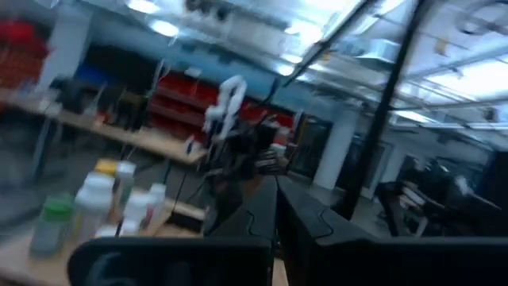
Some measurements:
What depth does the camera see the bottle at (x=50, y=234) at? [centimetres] Looks like 43.9 cm.
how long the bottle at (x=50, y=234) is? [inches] close to 3.9 in
